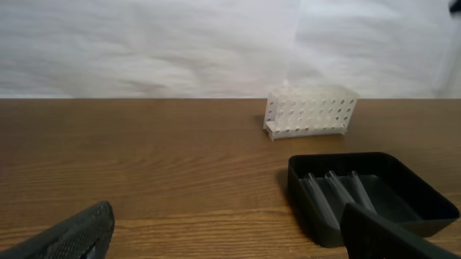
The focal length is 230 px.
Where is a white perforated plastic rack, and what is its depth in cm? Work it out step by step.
Pixel: (307, 111)
Opposite edges: (265, 114), (354, 107)
Apparent size = sqrt((354 - 265)^2 + (114 - 107)^2) = 89 px
Physical size ≈ 19.1 cm
Depth = focal length * physical size / apparent size = 230 * 19.1 / 89 = 49.4 cm
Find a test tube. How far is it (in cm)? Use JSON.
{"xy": [359, 184], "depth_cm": 36.2}
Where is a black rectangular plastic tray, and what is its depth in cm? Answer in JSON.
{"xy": [407, 201], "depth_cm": 34.3}
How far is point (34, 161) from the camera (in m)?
0.374
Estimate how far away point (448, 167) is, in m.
0.435
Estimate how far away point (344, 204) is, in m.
0.326
